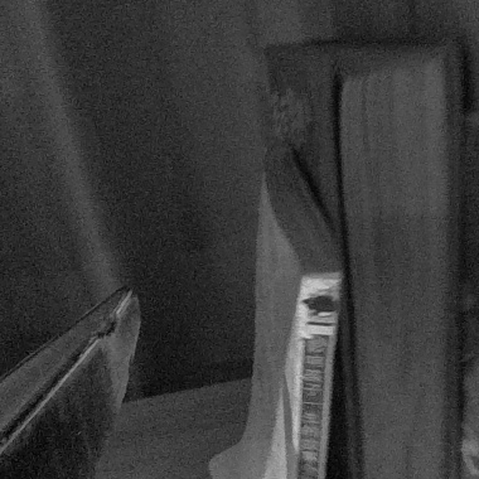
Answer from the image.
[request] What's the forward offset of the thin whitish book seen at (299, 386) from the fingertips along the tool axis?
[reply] 6.1 cm.
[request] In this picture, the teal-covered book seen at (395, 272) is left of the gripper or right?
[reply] Right.
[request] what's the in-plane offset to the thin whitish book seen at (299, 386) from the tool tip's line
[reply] 0.6 cm left, then 9.6 cm down.
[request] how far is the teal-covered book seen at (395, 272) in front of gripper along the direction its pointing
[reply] 8.4 cm.
